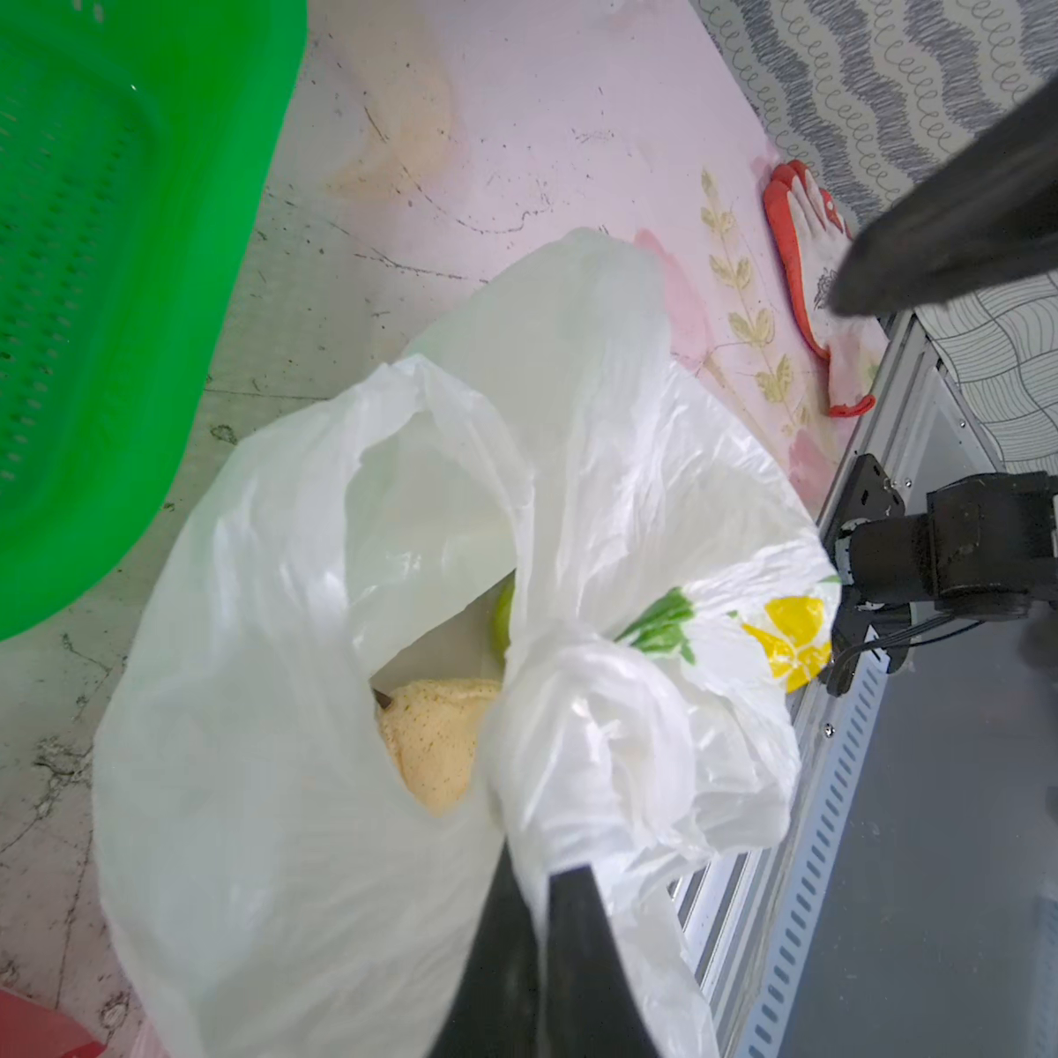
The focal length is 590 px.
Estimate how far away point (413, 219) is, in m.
0.32
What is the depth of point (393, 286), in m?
0.31
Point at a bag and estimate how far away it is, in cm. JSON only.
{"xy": [534, 450], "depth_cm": 13.8}
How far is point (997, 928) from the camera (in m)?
0.54
